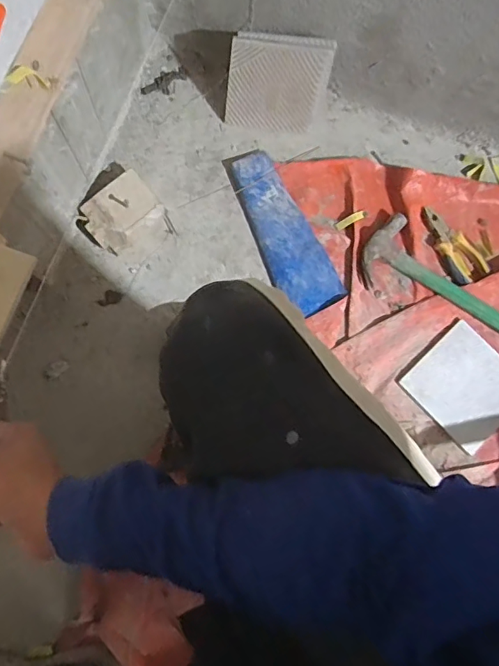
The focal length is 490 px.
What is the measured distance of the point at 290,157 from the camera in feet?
2.802

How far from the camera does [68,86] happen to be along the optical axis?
1.923 feet

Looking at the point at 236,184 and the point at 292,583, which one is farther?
the point at 236,184

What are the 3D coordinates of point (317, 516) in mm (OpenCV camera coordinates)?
(41, 111, 321)

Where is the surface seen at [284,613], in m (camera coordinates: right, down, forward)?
(0.020, 0.169, 0.322)

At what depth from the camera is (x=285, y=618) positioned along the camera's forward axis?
32.2 cm

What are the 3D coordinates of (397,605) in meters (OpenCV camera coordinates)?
(0.082, 0.153, 0.304)

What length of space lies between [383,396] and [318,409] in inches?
19.42

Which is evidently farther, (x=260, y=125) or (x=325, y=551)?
(x=260, y=125)

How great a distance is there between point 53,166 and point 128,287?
230mm

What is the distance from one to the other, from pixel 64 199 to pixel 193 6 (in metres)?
0.369

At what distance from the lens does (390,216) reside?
0.818m

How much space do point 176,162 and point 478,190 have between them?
19.90 inches

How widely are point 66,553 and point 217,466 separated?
0.122m

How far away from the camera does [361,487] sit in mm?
315

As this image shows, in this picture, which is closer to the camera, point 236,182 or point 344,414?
point 344,414

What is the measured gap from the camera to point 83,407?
0.767 meters

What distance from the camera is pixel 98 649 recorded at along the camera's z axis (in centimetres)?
70.3

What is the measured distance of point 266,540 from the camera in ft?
1.070

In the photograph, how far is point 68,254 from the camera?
0.803m

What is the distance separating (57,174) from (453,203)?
637 millimetres
